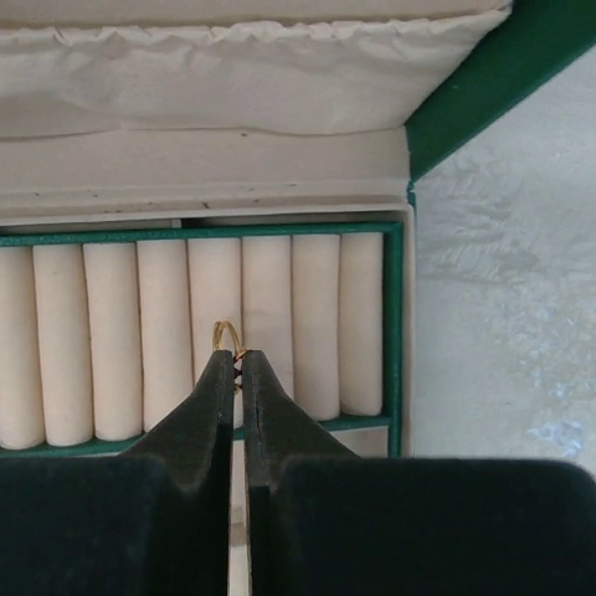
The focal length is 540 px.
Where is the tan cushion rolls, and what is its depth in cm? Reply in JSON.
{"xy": [66, 343], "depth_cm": 16.4}
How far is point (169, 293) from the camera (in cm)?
16.7
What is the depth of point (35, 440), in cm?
16.7
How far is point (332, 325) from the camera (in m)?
0.177
